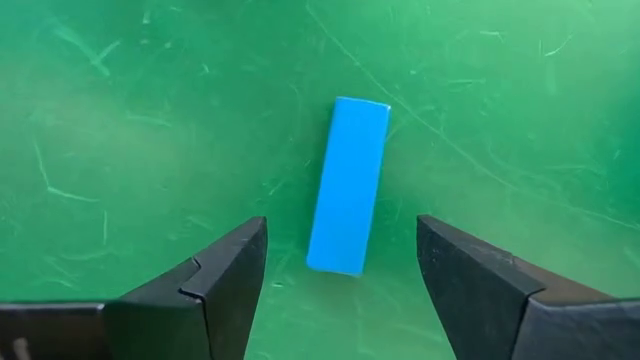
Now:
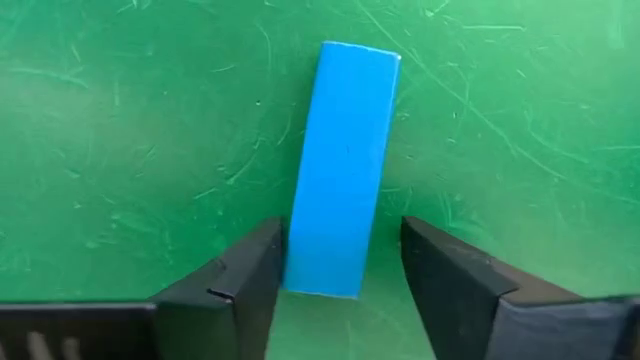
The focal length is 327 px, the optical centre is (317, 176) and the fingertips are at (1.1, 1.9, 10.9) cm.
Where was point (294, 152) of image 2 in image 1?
[316, 172]
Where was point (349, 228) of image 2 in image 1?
[355, 225]
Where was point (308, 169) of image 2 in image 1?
[327, 183]
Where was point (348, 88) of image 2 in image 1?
[353, 129]
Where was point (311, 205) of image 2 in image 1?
[329, 208]
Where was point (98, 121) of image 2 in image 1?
[181, 151]
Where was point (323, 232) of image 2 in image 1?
[337, 227]
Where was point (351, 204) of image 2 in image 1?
[356, 209]
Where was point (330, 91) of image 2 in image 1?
[341, 131]
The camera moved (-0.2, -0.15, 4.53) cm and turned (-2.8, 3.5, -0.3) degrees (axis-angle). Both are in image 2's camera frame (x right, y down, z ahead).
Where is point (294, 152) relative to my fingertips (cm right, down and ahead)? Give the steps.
Match in image 1: (316, 172)
Lens distortion: small
Without the rotation = (316, 172) rotated by (2.8, -3.5, 0.3) degrees = (296, 156)
Shift in y = 156 - 152 = 4 px, too small to triangulate
Depth by eye: about 11.3 cm
Right of the camera = (x - centre x) * depth / focal length = (294 - 317) * 11.3 / 327 = -0.8 cm
Down from the camera = (y - centre y) * depth / focal length = (152 - 176) * 11.3 / 327 = -0.8 cm
Offset = (right, down, depth) - fingertips = (-0.8, -0.8, 11.3) - (1.1, 1.9, 10.9) = (-1.9, -2.7, 0.4) cm
Between the fingers? no
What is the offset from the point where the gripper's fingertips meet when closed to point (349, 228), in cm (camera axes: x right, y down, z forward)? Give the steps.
Match in image 1: (355, 225)
Lens distortion: small
Without the rotation = (355, 225) rotated by (2.8, -3.5, 0.3) degrees = (334, 209)
Shift in y = 209 - 228 = -19 px
Pixels from centre = 209 - 176 = 33 px
Depth = (focal length * move down - pixels from centre * move ahead) / shift = (327 * (-0.15) - 33 * 4.53) / (-19) = (-49.05 - 149.49) / (-19) = -198.54 / (-19) = 10.4 cm
Right of the camera = (x - centre x) * depth / focal length = (349 - 317) * 10.4 / 327 = 1.0 cm
Down from the camera = (y - centre y) * depth / focal length = (228 - 176) * 10.4 / 327 = 1.7 cm
Offset = (right, down, depth) - fingertips = (1.0, 1.7, 10.4) - (1.1, 1.9, 10.9) = (-0.1, -0.2, -0.5) cm
Between the fingers? yes
